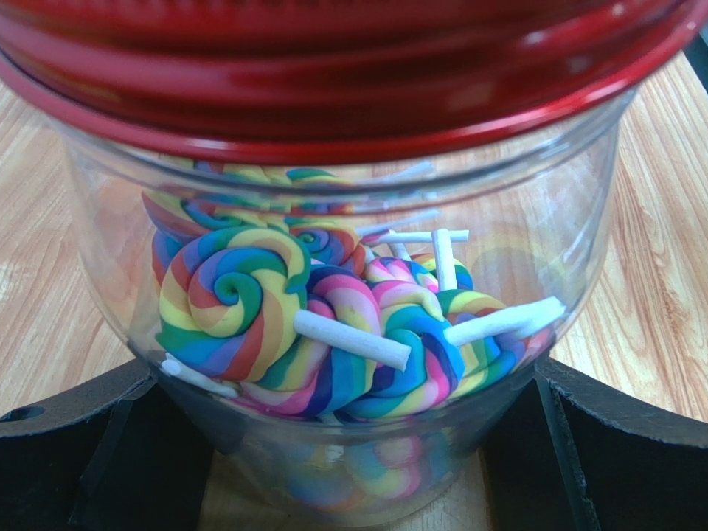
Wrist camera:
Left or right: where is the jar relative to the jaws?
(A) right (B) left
(B)
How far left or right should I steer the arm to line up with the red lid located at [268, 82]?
left by 0.4 inches
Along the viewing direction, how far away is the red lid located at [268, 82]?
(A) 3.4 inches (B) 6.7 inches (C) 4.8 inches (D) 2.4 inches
(D)
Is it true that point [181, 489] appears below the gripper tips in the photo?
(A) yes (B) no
(A)
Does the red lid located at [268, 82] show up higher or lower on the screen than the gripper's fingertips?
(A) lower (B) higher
(B)
